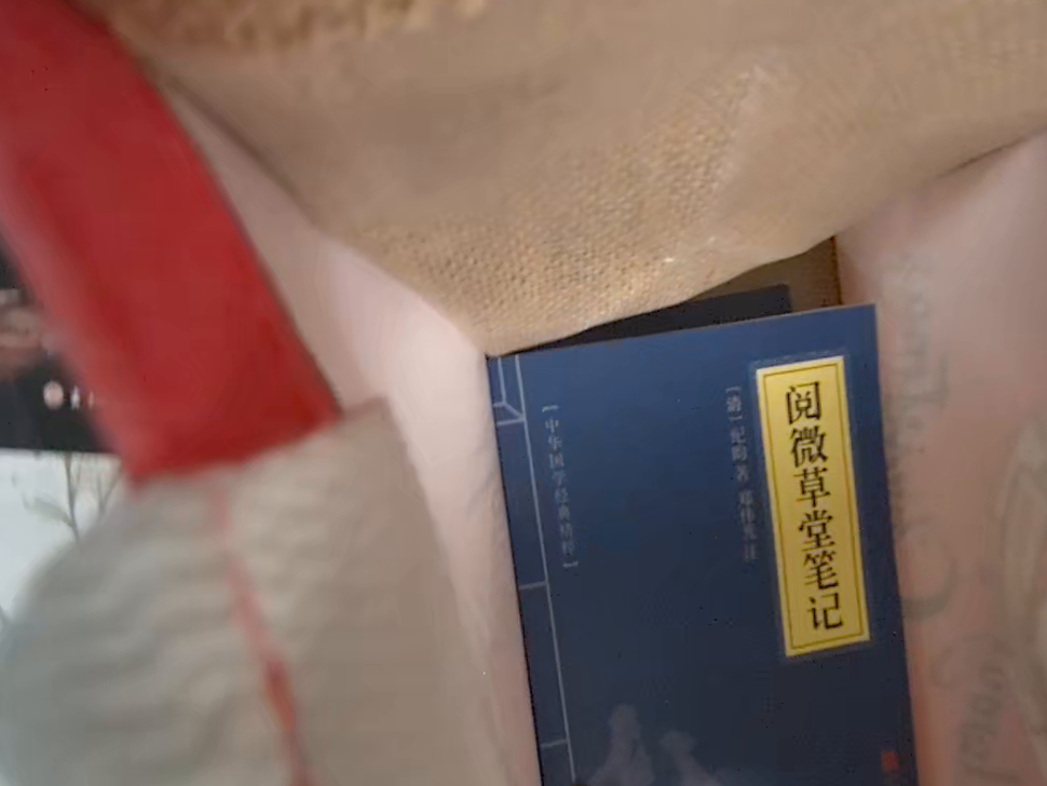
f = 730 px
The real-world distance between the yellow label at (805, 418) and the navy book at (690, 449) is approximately 1.2 inches.
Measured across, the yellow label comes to 0.9 inches.
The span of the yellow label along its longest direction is 2.8 inches.
